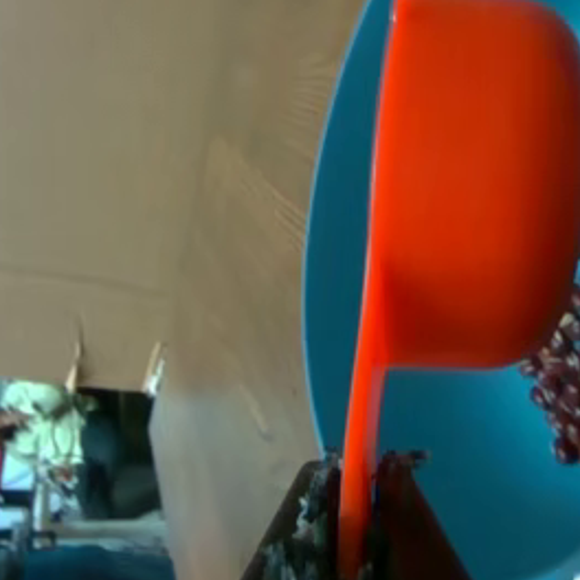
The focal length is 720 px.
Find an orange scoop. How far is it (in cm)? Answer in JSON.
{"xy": [484, 88], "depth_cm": 9.4}
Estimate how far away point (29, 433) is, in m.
3.19
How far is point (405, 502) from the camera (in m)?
0.08
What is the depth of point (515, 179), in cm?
9.2
